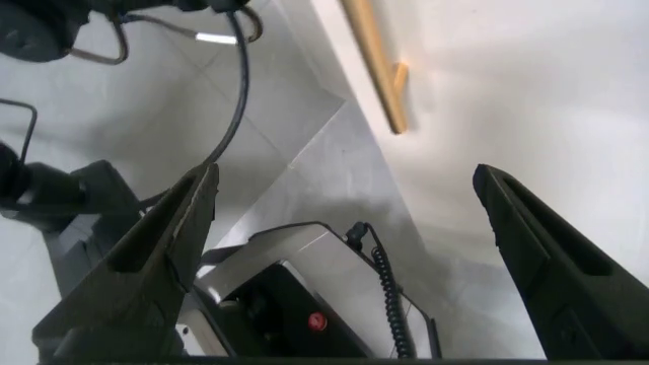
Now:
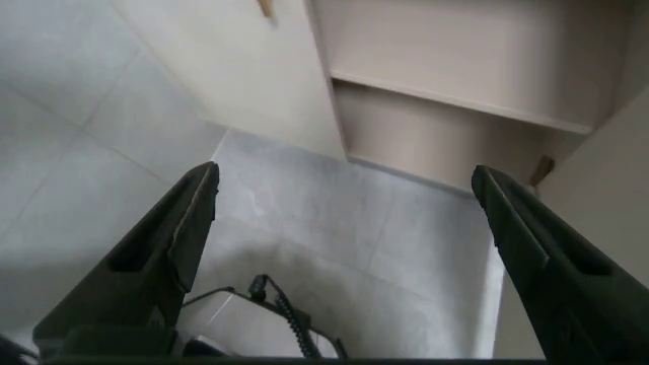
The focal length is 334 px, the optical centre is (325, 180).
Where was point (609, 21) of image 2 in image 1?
out of view
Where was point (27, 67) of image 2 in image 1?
out of view
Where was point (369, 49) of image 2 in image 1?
out of view
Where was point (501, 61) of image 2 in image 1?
out of view
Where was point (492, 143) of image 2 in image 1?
out of view
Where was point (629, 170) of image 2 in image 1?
out of view
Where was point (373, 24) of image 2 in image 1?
out of view
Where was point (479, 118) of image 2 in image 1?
out of view
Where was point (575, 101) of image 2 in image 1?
out of view
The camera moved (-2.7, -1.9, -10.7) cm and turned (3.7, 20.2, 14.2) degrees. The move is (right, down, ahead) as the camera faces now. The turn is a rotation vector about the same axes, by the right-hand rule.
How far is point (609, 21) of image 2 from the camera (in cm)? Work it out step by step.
Match in image 1: out of view, so can't triangulate
Estimated depth ≈ 49.7 cm
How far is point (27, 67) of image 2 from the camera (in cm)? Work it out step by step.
Match in image 1: out of view, so can't triangulate
Estimated depth ≈ 50.3 cm
